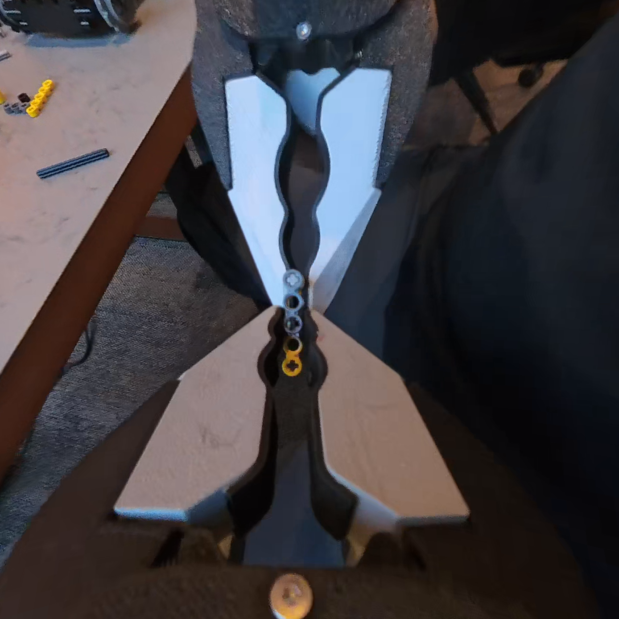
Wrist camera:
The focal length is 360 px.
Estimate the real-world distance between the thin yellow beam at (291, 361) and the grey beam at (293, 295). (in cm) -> Approximately 2.5 centimeters.
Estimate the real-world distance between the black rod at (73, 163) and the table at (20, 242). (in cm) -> Approximately 6.4 centimeters.
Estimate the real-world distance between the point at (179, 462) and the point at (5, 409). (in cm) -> Approximately 15.7 centimeters.
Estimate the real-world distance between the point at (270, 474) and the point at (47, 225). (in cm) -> Approximately 22.0 centimeters.
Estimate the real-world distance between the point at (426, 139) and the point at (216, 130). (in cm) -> Approximately 125.0 centimeters.
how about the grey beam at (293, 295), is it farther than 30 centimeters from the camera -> No.
